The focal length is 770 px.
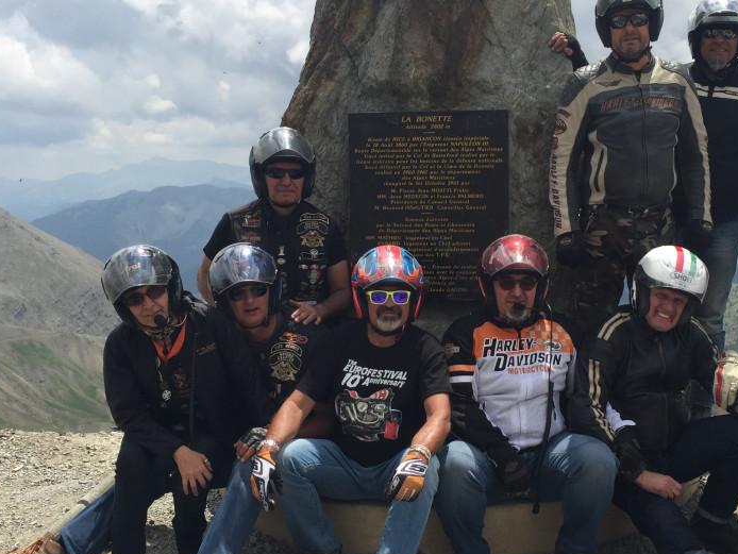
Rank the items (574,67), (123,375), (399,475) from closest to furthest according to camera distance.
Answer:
(399,475), (123,375), (574,67)

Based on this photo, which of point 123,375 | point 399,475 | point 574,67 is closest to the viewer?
point 399,475

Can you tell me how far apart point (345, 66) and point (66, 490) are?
17.7 feet

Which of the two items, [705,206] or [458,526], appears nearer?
[458,526]

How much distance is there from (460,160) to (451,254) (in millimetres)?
903

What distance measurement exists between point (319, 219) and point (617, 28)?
3.03 metres

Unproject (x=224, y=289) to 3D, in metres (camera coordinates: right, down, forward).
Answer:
(-1.10, 0.10, 6.05)

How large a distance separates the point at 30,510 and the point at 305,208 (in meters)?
4.25

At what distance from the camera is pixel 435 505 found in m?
5.27

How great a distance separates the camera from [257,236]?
6912mm

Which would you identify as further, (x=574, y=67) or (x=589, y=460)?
(x=574, y=67)

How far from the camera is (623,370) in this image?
5.54m

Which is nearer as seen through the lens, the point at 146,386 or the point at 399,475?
the point at 399,475

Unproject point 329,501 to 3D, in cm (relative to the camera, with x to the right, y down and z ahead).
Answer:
(-31, 174, 595)

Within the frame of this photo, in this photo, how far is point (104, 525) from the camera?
590 centimetres

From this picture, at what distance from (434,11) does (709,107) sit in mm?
2739

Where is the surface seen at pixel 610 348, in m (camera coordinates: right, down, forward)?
(1.78, 0.52, 5.51)

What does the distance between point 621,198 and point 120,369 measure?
165 inches

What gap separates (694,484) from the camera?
644 cm

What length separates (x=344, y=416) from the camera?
5.56 metres

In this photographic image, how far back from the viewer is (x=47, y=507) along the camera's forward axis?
26.4ft

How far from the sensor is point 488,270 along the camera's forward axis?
578cm

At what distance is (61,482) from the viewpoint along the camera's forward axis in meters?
9.04
